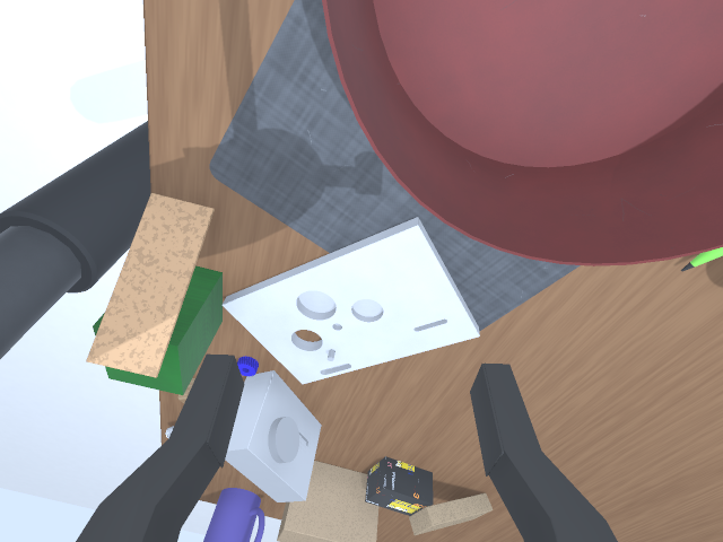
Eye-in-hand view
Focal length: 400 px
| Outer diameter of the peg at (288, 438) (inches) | 1.8 |
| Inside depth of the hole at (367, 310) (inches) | 0.3 |
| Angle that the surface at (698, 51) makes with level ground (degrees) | 0 |
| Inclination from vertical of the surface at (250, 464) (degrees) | 90 |
